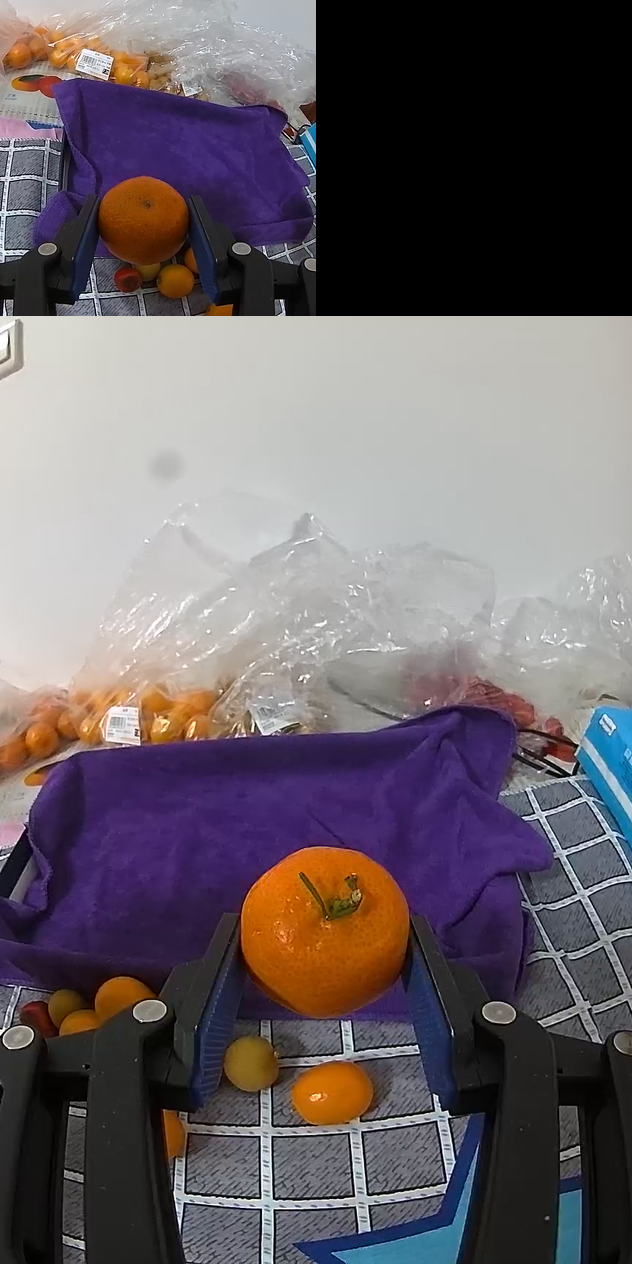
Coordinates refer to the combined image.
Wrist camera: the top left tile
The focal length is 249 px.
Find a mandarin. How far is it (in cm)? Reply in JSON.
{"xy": [144, 220], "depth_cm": 9.5}
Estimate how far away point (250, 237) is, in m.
0.24
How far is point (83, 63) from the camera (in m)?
0.36
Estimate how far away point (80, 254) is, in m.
0.07
